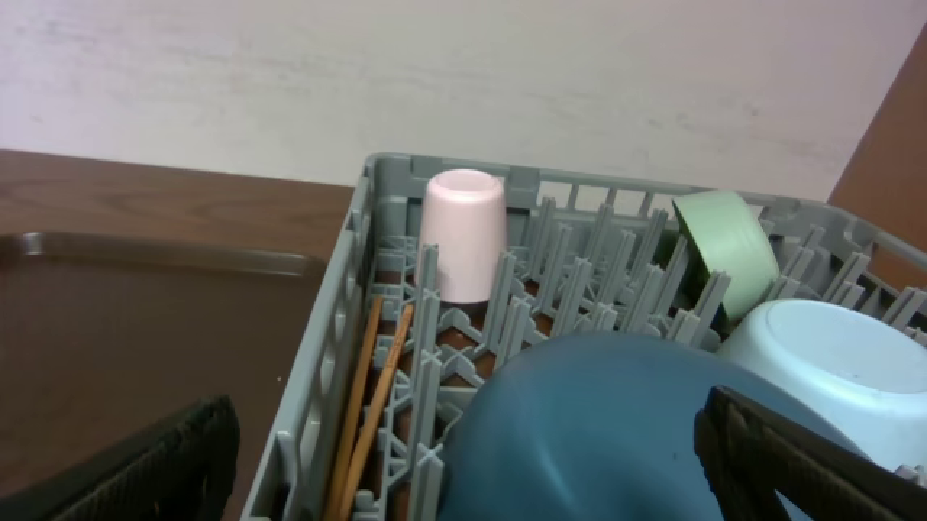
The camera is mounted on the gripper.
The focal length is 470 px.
Is the brown serving tray near (149, 324) found on the right side of the jaws from the camera's view?
Options: No | Yes
No
Ignoring left-right and up-down, how far ahead of the fingers along the tool axis is the brown serving tray near (149, 324)?
Options: 14.9 cm | 21.8 cm
21.8 cm
